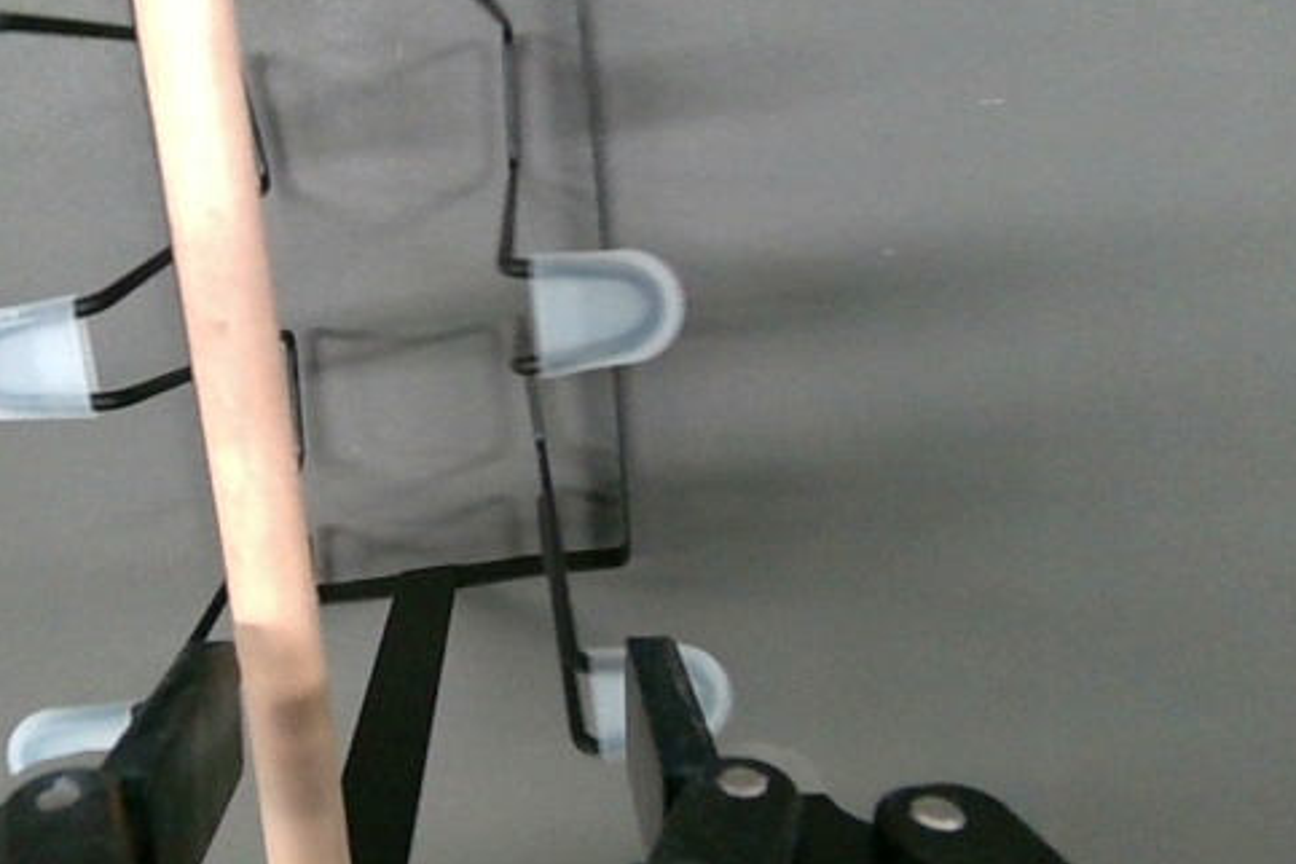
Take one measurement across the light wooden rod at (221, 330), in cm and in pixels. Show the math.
Real size ≈ 1.2 cm
Edge pixels: (190, 335), (277, 322)
Size in pixels = sqrt((277 - 190)^2 + (335 - 322)^2) = 88 px
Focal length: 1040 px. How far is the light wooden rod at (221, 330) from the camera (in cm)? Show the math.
Distance = focal length * real size / size in pixels = 1040 * 1.2 / 88 = 14.2 cm
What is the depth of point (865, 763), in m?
0.360
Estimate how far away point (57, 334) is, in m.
0.175
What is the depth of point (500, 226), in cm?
32.4
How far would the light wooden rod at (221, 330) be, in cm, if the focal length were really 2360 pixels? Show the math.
Distance = focal length * real size / size in pixels = 2360 * 1.2 / 88 = 32.2 cm
